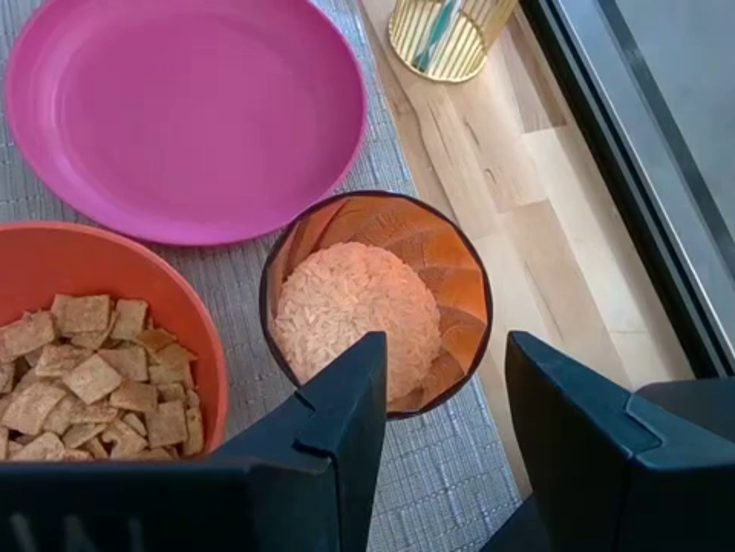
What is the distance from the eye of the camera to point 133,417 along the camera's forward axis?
0.233m

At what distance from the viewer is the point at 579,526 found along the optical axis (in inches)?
2.77

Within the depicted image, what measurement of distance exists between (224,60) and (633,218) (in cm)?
30.6

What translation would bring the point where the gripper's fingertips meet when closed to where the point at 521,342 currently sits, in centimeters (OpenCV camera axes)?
(1.1, -0.6, -1.2)

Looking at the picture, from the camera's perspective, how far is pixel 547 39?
394 mm

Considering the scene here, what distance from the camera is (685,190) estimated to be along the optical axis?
4.863 ft

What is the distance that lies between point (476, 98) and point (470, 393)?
0.718ft

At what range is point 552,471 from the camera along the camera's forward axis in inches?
3.13

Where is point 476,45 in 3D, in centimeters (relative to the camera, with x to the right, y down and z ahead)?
(7.9, -16.6, 35.0)

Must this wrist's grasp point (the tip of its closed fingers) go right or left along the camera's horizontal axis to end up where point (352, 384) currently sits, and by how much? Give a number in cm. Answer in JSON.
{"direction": "left", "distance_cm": 2.2}

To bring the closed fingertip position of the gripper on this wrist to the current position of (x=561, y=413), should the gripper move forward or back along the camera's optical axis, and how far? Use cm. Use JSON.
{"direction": "back", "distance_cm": 3.3}

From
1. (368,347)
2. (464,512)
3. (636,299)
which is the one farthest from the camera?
(636,299)

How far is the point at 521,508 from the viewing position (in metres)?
0.280

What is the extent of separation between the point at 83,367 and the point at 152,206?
0.353 feet

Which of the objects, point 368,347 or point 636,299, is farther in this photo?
point 636,299

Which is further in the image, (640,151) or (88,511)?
(640,151)

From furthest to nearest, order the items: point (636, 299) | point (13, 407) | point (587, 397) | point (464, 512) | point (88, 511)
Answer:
point (636, 299) > point (464, 512) > point (13, 407) > point (587, 397) > point (88, 511)

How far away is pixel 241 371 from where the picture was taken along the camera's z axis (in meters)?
0.283

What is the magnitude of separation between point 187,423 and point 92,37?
252 millimetres

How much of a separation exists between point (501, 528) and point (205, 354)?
0.620 feet

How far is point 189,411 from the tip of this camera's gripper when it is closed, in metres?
0.173

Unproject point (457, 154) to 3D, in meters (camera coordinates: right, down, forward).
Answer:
(0.065, -0.087, 0.353)

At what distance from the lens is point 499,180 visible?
35.3cm

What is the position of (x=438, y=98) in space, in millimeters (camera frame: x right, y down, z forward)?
(53, -131, 365)

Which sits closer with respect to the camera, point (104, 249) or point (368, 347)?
point (368, 347)

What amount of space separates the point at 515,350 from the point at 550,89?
353mm

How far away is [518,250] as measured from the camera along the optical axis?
338mm
